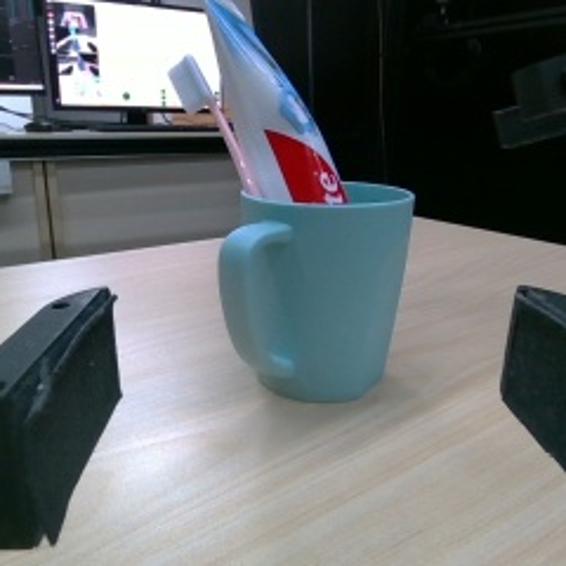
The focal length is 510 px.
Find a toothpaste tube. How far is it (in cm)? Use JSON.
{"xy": [286, 152], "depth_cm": 25.6}
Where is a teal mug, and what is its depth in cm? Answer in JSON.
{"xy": [312, 255], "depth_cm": 22.8}
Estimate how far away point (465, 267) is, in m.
0.494
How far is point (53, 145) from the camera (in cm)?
105.8
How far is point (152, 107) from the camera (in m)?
1.765
